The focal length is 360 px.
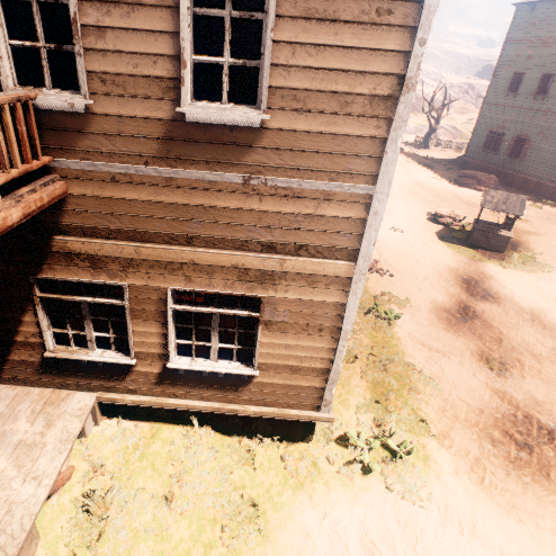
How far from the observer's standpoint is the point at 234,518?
577 cm

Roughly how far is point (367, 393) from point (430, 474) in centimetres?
189

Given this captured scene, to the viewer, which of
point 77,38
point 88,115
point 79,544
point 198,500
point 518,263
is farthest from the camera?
point 518,263

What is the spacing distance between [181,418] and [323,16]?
6523 mm

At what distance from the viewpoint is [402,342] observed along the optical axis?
10122 millimetres

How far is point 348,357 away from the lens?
30.6 ft

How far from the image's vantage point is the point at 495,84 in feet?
87.7

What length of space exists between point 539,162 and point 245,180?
27.7 meters

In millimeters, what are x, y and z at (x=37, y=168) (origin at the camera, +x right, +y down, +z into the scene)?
(-2751, -1253, 3815)

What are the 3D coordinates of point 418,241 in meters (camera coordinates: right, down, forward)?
(6.03, -1.64, 16.30)

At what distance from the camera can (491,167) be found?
91.2ft

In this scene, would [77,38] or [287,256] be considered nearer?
[77,38]

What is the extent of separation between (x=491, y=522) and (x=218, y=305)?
224 inches

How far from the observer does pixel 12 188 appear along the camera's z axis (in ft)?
12.0

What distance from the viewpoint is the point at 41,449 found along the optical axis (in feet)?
17.1

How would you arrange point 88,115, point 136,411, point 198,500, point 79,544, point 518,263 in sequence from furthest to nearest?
point 518,263 > point 136,411 > point 198,500 > point 79,544 > point 88,115

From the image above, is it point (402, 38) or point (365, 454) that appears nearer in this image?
point (402, 38)

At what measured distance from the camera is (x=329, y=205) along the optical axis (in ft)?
14.9

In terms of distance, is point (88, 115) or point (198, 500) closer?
point (88, 115)

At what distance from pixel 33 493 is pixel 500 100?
3295 cm

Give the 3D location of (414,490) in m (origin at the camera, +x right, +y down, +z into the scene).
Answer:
(2.28, 3.59, 6.60)

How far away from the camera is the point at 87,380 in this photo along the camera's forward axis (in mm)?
6026

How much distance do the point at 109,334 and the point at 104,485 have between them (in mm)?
2320
